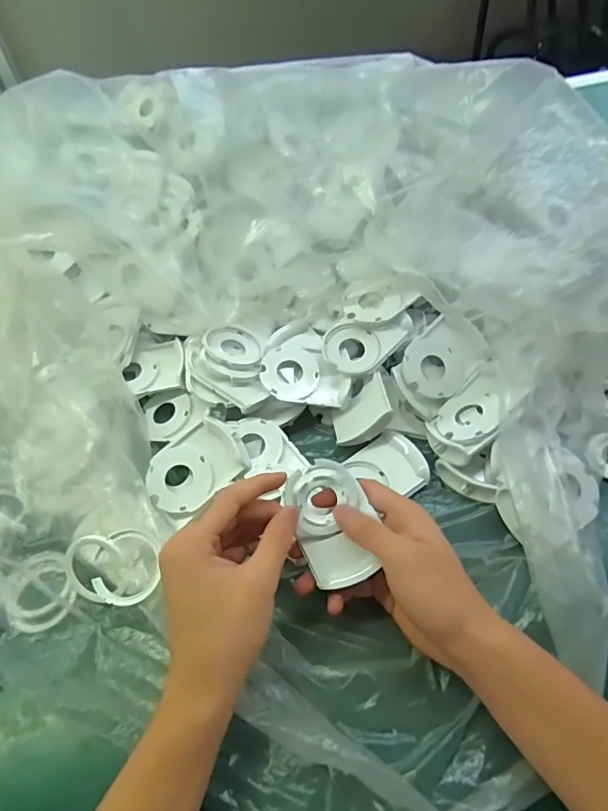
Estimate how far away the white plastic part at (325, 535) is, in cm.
34.3
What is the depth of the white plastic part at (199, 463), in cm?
40.7
